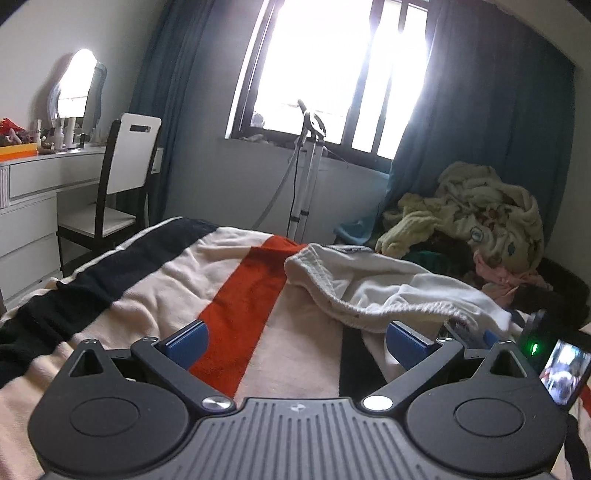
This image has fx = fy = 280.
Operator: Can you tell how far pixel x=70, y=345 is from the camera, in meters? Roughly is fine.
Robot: 0.2 metres
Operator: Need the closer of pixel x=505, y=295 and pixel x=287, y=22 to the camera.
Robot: Pixel x=505, y=295
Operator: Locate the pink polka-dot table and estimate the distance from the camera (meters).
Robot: No pink polka-dot table in view
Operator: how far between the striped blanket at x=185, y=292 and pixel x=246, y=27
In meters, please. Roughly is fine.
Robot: 1.8 metres
